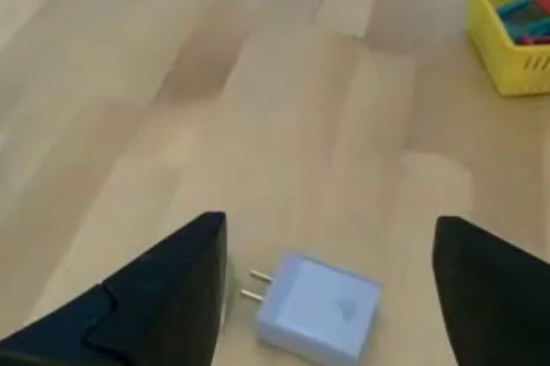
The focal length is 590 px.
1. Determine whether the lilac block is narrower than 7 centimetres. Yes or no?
yes
